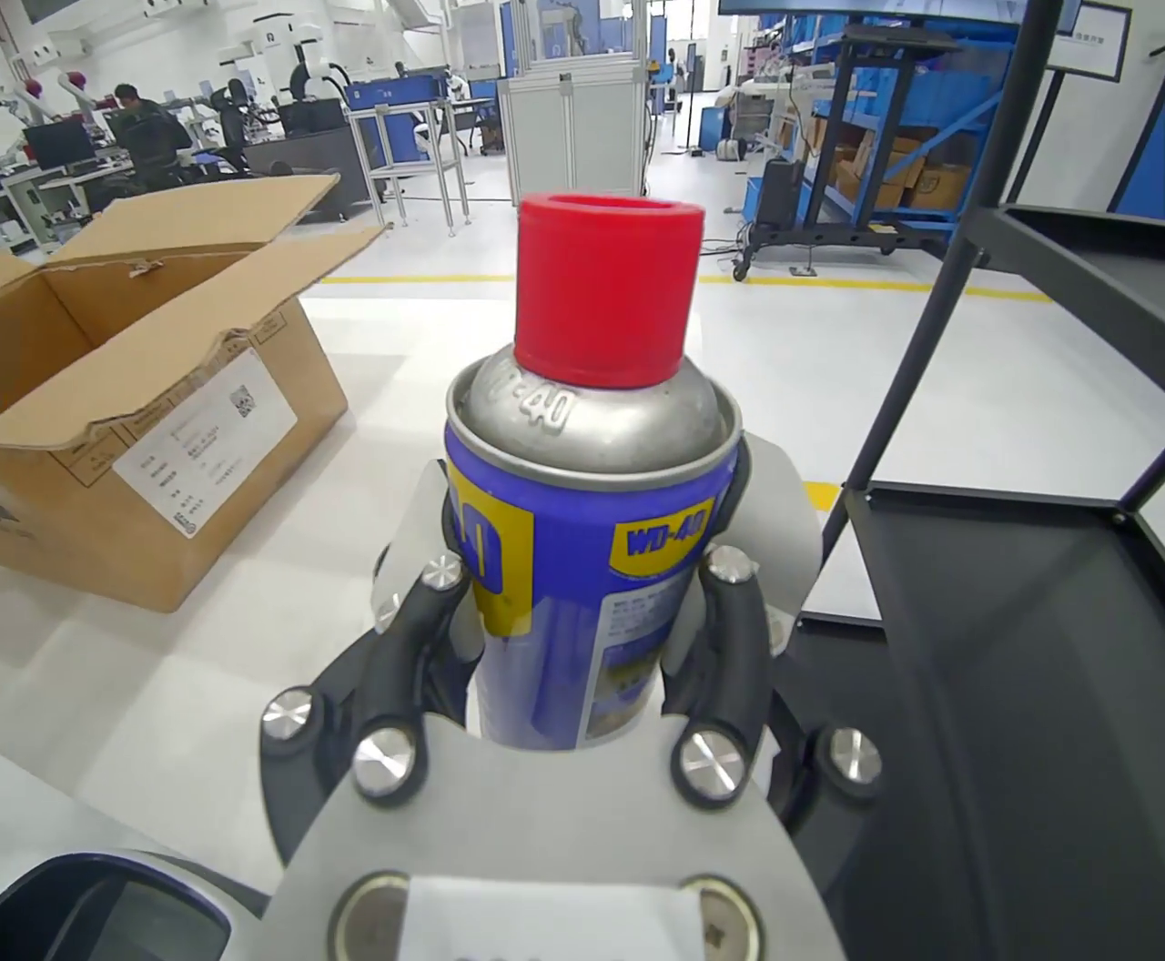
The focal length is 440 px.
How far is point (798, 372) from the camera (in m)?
1.536
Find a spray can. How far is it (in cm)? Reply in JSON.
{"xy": [592, 449], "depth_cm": 7.7}
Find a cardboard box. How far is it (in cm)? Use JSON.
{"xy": [167, 379], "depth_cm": 17.1}
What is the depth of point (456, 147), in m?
3.303
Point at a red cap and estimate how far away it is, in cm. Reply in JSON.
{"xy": [604, 268], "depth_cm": 6.8}
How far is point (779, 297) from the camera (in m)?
1.970
